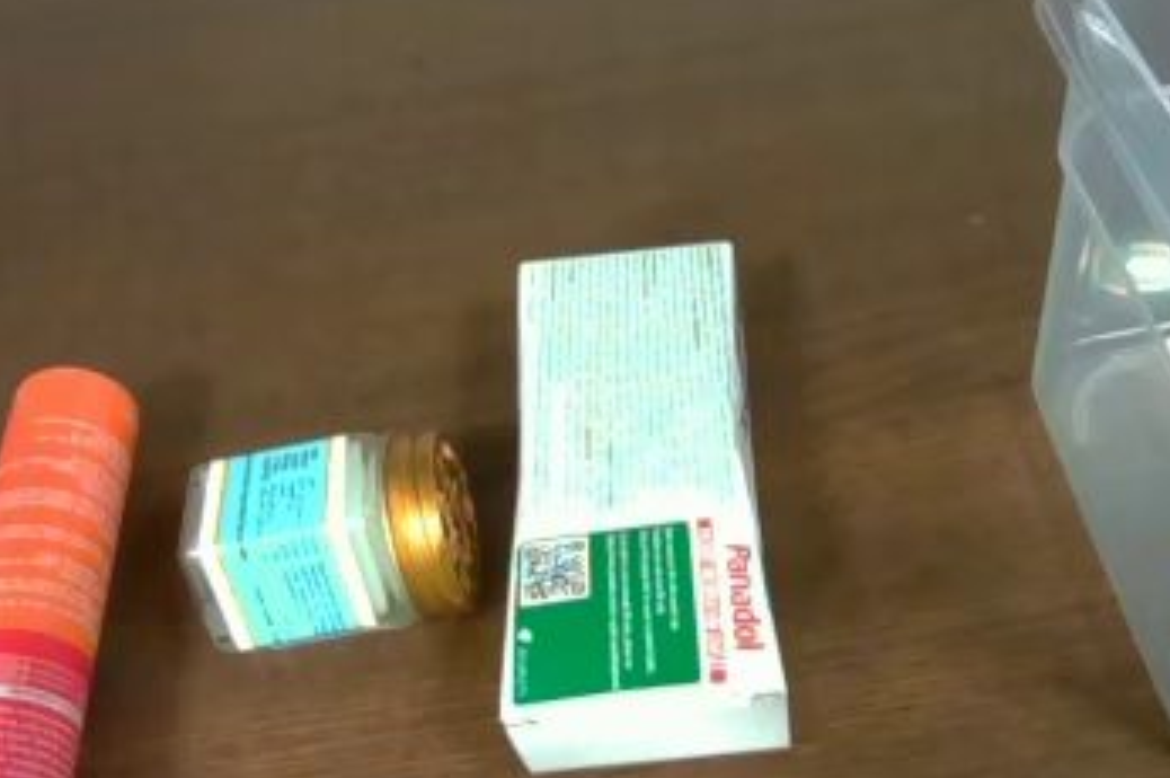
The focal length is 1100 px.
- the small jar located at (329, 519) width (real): 4.0 centimeters.
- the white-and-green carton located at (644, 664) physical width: 4.6 centimeters.
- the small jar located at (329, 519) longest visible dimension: 5.6 centimeters.
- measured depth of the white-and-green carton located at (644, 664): 19.8 centimeters.
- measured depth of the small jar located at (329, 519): 21.2 centimeters.
